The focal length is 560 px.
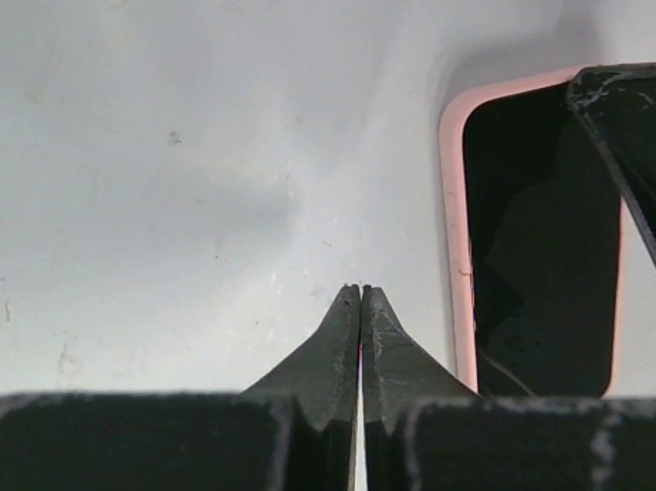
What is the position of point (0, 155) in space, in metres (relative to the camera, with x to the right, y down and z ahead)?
(-0.080, -0.022, 0.140)

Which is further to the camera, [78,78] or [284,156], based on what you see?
[284,156]

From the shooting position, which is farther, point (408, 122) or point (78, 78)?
point (408, 122)

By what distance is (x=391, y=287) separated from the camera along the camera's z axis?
19.4cm

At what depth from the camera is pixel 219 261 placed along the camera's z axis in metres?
0.169

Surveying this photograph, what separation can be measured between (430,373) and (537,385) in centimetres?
15.8

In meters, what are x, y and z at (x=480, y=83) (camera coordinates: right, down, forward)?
(0.051, -0.054, 0.180)

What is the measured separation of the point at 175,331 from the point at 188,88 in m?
0.072

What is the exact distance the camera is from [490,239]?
18.9 cm

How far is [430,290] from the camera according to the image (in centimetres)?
20.1

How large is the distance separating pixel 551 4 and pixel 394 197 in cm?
8.4

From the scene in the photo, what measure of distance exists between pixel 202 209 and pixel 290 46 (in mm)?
52

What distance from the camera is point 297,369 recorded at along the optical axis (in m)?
0.091

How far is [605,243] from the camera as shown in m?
0.212

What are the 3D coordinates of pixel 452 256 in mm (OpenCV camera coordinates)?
(44, 3, 198)

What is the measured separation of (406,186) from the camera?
0.183 metres

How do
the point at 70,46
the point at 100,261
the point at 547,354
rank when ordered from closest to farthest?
the point at 70,46, the point at 100,261, the point at 547,354

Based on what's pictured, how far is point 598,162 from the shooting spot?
197 millimetres

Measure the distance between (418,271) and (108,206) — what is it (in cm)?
10.2

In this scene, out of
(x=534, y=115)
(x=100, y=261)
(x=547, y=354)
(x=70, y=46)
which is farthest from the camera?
(x=547, y=354)

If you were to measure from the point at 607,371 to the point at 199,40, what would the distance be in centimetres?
21.4

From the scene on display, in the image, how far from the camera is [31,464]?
0.111 ft

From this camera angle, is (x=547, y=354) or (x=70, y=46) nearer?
(x=70, y=46)
